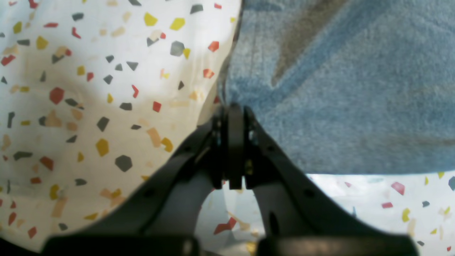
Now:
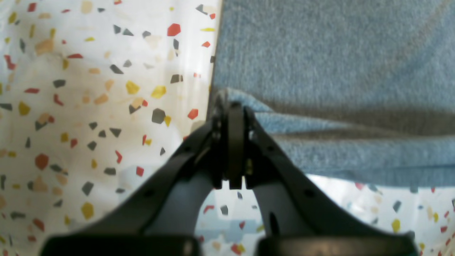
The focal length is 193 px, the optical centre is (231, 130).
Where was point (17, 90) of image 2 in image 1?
[35, 25]
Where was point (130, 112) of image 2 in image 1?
[148, 44]
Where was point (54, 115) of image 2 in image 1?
[71, 49]
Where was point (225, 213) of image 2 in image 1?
hidden
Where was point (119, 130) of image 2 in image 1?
[136, 63]
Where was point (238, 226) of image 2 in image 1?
hidden
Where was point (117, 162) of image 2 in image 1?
[133, 97]
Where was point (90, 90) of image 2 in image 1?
[107, 23]
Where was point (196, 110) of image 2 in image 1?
[216, 41]
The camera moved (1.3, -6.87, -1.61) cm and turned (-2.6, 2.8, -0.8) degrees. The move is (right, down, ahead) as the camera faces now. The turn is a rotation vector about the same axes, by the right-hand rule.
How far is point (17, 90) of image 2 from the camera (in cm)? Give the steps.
Same point in image 1: (35, 25)
Lens distortion: too large to triangulate
Depth by eye ≈ 17.4 cm
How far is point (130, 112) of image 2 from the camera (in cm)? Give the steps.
Same point in image 1: (148, 44)
Lens distortion: small
With the camera's turn undone = (148, 44) rotated by (2.6, -2.8, 0.8) degrees = (136, 30)
Shift in y = 30 - 112 = -82 px
Pixels from centre = 30 - 130 = -100 px
Depth = (focal length * move down - pixels from centre * move ahead) / shift = (193 * (-6.87) - (-100) * (-1.61)) / (-82) = (-1325.91 - 161) / (-82) = -1486.91 / (-82) = 18.1 cm
